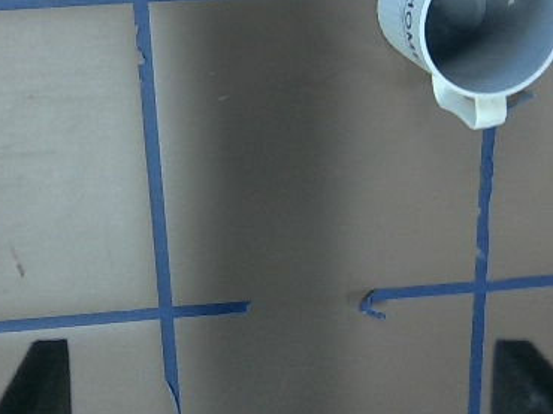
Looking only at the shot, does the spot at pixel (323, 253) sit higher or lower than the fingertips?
higher

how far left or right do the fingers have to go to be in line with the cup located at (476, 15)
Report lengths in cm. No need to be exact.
16 right

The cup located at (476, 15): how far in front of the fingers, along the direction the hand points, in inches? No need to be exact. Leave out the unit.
13

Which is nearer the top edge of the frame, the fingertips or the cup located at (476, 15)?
the cup located at (476, 15)

